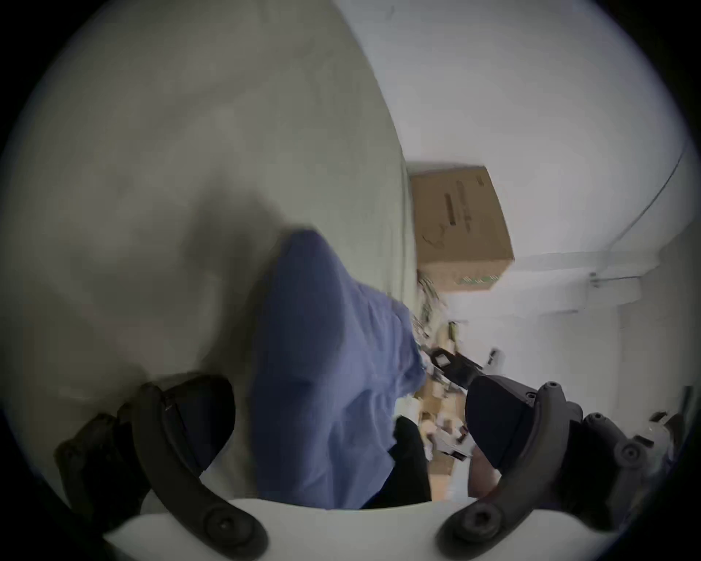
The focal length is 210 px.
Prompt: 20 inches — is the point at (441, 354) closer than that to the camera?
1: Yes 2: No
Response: 1

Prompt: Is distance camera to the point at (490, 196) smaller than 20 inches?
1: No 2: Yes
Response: 1

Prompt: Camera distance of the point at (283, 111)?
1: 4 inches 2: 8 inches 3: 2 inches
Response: 1

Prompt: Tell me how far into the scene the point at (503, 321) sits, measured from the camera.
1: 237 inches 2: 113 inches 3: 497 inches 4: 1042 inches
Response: 2

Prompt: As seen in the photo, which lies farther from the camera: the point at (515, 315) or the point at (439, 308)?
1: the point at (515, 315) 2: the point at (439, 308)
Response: 1

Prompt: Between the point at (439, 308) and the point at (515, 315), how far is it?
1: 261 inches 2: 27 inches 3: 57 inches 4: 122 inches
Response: 4

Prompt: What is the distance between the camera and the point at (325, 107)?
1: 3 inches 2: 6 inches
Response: 2

